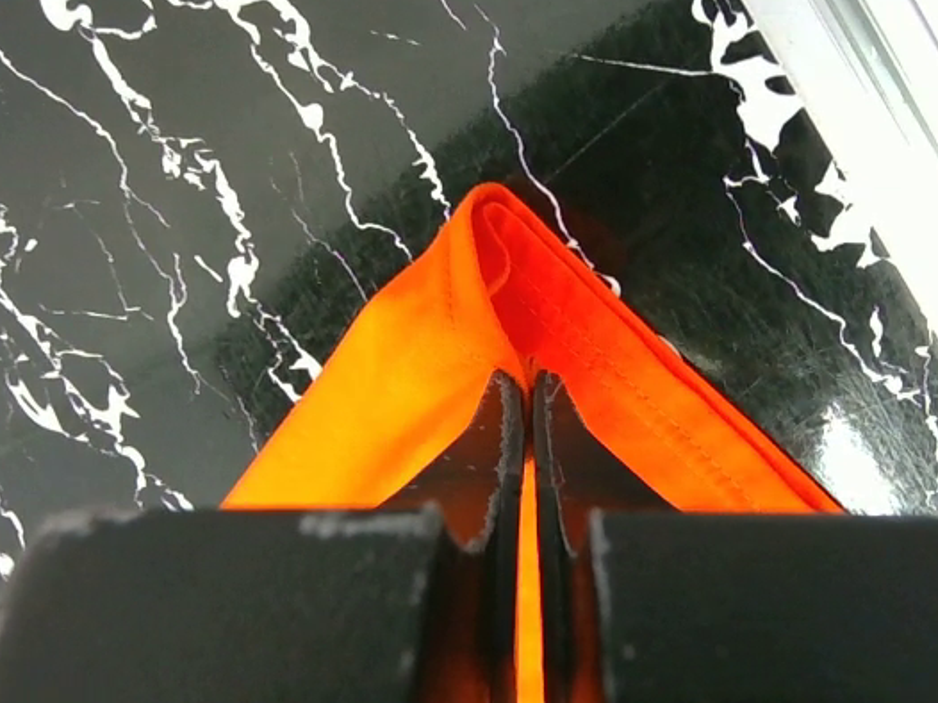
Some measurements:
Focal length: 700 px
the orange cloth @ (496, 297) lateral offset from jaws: left by 1cm
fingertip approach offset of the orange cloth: 4cm
